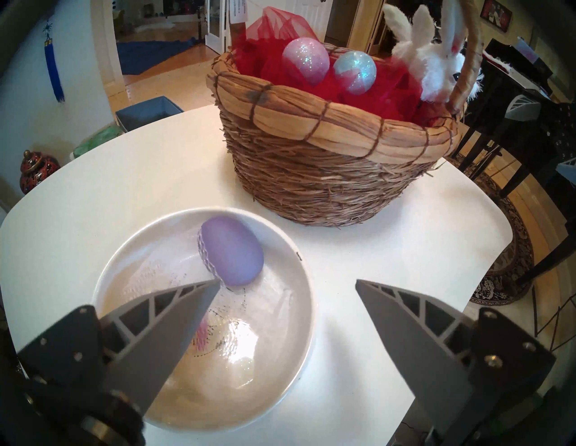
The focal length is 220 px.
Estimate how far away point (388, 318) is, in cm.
8.4
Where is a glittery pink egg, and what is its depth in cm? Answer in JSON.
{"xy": [306, 60], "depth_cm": 15.8}
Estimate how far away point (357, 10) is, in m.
3.10
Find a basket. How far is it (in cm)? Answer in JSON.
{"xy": [315, 162], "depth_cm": 15.3}
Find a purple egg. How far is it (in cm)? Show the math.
Location: (233, 251)
Opposite edges: (203, 222), (255, 278)
Size in the image = sqrt((255 - 203)^2 + (278 - 222)^2) = 76 px
Physical size ≈ 5.3 cm
Distance = focal length * physical size / size in the image = 220 * 5.3 / 76 = 15.3 cm
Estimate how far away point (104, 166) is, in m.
0.24
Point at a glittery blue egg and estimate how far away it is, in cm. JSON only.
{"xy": [355, 71], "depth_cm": 17.4}
